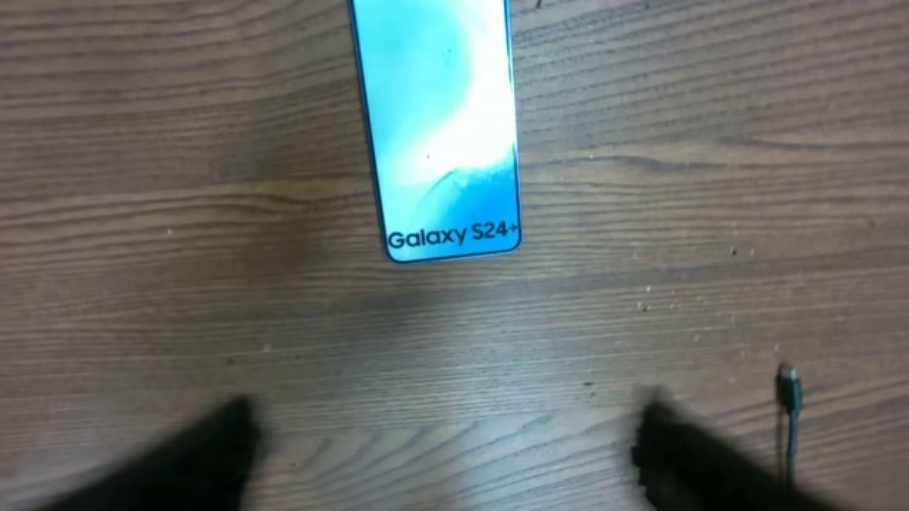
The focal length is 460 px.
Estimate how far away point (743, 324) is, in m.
0.285
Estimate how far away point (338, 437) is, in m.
0.289
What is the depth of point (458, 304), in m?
0.269
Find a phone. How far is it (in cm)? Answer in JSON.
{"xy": [433, 43], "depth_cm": 22.3}
